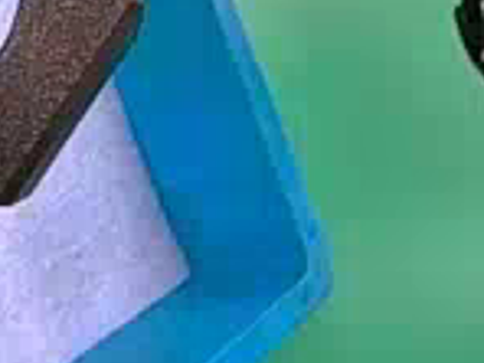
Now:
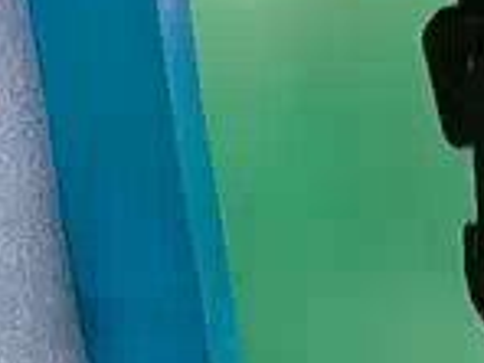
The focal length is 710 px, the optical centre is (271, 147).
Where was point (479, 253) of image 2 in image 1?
[467, 20]
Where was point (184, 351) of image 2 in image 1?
[260, 203]
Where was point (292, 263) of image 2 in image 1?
[312, 159]
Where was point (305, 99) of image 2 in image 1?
[289, 22]
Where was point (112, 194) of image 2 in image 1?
[172, 99]
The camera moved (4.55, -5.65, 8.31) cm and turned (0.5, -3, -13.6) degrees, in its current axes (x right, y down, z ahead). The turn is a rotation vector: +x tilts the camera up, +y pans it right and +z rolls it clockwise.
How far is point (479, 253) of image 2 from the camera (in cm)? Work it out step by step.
Same point in image 1: (467, 20)
Lens distortion: small
Without the rotation = (467, 20) rotated by (-0.5, 3, 13.6) degrees = (531, 79)
Shift in y = 79 − 253 = -174 px
Pixels from centre = 79 − 147 = -68 px
Depth = (focal length × move down − pixels from centre × move ahead) ÷ shift = (710 × (-5.65) − (-68) × 8.31) ÷ (-174) = (-4011.5 − (-565.08)) ÷ (-174) = -3446.42 ÷ (-174) = 19.8 cm
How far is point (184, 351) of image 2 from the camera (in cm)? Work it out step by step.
Same point in image 1: (260, 203)
Lens distortion: small
Without the rotation = (260, 203) rotated by (-0.5, 3, 13.6) degrees = (283, 209)
Shift in y = 209 − 351 = -142 px
Pixels from centre = 209 − 147 = 62 px
Depth = (focal length × move down − pixels from centre × move ahead) ÷ shift = (710 × (-5.65) − 62 × 8.31) ÷ (-142) = (-4011.5 − 515.22) ÷ (-142) = -4526.72 ÷ (-142) = 31.9 cm
